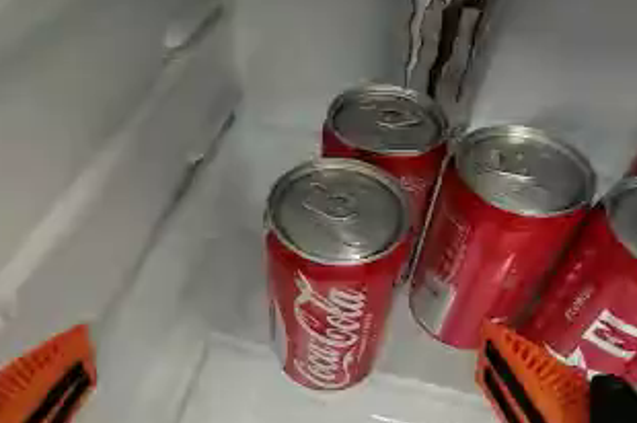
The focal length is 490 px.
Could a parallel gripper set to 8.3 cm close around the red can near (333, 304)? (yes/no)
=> yes
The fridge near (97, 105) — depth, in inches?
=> The depth is 8.9 in.
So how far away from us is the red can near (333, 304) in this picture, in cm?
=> It's 18.2 cm away.
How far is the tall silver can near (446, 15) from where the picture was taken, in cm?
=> Depth: 25.5 cm.
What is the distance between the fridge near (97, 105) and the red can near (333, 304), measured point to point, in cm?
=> Looks like 14.2 cm.
